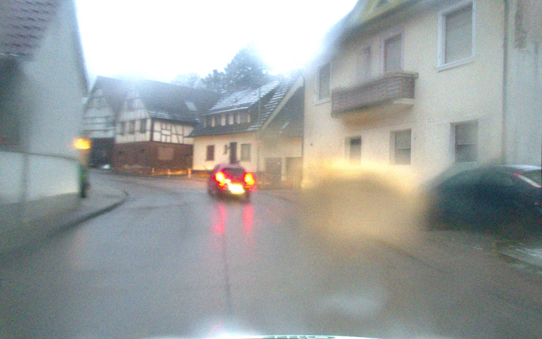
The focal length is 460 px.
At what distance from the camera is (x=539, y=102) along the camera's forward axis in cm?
1253

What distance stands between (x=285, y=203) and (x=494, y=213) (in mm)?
10889

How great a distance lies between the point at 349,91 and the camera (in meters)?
18.0

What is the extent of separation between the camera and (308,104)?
22905mm

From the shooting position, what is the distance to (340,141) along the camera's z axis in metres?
20.0

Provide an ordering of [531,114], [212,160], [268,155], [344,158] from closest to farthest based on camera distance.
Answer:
[531,114], [344,158], [268,155], [212,160]

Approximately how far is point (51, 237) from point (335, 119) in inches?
537

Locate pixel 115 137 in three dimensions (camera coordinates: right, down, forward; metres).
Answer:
(-16.50, -2.85, 46.94)

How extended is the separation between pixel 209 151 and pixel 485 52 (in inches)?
1216

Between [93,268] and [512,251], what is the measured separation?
671 centimetres

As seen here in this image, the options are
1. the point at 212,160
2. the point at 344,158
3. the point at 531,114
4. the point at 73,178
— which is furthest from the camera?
the point at 212,160

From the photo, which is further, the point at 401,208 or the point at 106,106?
the point at 106,106

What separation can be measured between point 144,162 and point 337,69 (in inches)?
1075

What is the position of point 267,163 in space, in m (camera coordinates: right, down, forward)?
(-0.62, -0.24, 34.85)

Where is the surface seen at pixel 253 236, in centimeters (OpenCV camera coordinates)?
(-47, 145, 994)

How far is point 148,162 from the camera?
42669mm

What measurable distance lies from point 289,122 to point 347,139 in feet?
45.6

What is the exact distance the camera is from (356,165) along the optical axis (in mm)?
19314

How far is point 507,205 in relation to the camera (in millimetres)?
9585

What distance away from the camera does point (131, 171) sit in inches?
1748

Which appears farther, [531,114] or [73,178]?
[73,178]

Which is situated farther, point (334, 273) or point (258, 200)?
point (258, 200)

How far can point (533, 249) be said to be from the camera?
26.3ft
